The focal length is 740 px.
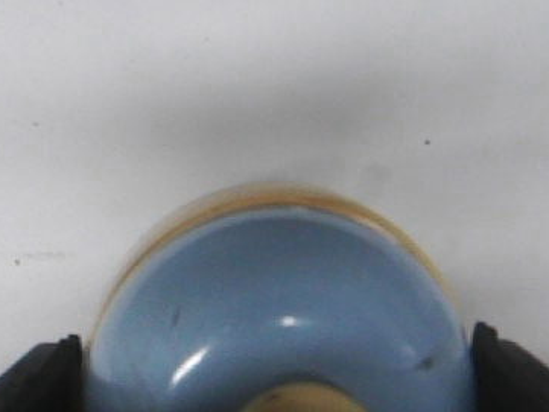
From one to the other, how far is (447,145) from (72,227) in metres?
0.098

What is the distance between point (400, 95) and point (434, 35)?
0.018 metres

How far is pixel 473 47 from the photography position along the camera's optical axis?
194 millimetres

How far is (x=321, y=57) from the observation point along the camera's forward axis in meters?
0.191

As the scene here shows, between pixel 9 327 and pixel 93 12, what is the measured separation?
0.263 ft

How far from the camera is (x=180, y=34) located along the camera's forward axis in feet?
0.617

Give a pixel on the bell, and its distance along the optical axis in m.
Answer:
(276, 345), 0.092 m

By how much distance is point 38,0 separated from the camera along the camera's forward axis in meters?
0.185

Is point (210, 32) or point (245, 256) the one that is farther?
point (210, 32)

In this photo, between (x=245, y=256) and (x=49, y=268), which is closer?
(x=245, y=256)

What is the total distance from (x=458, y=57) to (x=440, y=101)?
0.012 m

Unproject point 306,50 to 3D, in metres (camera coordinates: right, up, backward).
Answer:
(0.008, 0.040, -0.191)

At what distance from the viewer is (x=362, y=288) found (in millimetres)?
96

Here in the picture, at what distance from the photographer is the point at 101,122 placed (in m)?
0.186

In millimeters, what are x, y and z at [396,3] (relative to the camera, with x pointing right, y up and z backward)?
(31, 52, -193)

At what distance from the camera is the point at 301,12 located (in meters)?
0.191

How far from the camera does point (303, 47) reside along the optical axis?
19.1 centimetres
